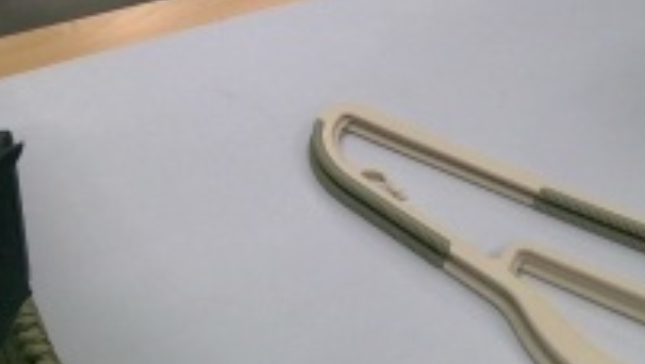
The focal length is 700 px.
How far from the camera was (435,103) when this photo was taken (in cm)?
47.3

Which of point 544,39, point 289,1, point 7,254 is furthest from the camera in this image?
point 289,1

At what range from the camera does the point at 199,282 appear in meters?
0.34

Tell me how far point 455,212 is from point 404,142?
59 mm

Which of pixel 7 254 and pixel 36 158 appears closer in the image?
pixel 7 254

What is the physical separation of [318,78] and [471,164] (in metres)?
0.13

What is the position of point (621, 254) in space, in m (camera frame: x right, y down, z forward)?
(0.155, 0.037, 0.378)

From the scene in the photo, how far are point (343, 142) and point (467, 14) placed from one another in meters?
0.22

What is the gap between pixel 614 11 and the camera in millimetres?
605

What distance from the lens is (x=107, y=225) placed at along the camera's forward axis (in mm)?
358

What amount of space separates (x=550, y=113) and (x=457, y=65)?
7.6 cm

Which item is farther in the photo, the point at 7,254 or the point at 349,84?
the point at 349,84

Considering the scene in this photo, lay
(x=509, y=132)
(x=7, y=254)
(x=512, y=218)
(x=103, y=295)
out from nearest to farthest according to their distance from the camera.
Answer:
1. (x=7, y=254)
2. (x=103, y=295)
3. (x=512, y=218)
4. (x=509, y=132)

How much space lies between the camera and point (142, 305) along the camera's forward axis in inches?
12.66

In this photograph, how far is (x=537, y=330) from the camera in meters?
0.33

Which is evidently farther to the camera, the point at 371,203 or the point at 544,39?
the point at 544,39

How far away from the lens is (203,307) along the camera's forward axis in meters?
0.32

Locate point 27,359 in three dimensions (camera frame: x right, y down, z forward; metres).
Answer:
(-0.068, 0.041, 0.159)

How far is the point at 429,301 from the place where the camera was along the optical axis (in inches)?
13.36

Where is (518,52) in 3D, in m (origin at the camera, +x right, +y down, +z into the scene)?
(0.150, -0.100, 0.536)

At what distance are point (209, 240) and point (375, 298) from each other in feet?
0.29

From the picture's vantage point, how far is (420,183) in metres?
0.41

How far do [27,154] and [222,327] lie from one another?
6.71 inches
